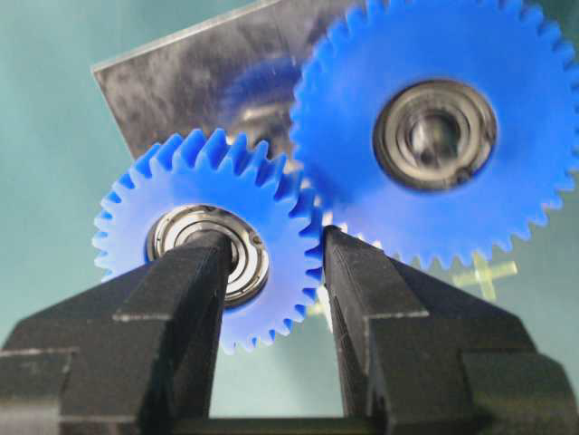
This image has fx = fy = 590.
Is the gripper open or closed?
The gripper is open, with a gap between its fingers.
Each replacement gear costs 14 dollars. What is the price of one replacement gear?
One replacement gear costs 14 dollars.
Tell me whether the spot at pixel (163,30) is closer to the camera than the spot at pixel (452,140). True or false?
False
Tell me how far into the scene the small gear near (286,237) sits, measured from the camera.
16.5 cm
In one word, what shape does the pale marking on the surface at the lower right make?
Cross
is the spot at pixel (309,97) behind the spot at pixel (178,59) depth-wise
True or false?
False
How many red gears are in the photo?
There are no red gears; the two gears are blue.
